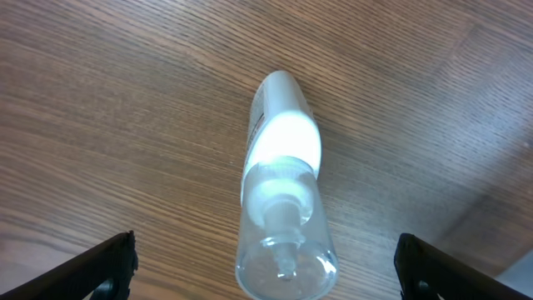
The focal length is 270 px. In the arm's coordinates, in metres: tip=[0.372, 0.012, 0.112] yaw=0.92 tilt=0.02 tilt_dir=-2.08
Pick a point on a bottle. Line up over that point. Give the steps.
Bottle: pixel (287, 263)
Spot straight below the gripper: (264, 246)
Error right in the picture ~ 0.007 m
Error up in the picture ~ 0.009 m (measured parallel to the ground, though from here the point appears below the landing spot)
Picture right, in the arm's axes = (cos(yaw), sin(yaw)) = (cos(0.92), sin(0.92)) = (0.606, 0.796)
Picture up, in the arm's axes = (-sin(yaw), cos(yaw)) = (-0.796, 0.606)
Move = error right * picture right + error up * picture up = 0.007 * (0.606, 0.796) + 0.009 * (-0.796, 0.606) = (-0.003, 0.011) m
Target = tip + move = (0.372, 0.012) + (-0.003, 0.011) = (0.369, 0.023) m
Length of the move = sqrt((-0.003)**2 + 0.011**2) = 0.011 m
Lined up to begin with (within 0.02 m)? 0.011 < 0.02, so yes
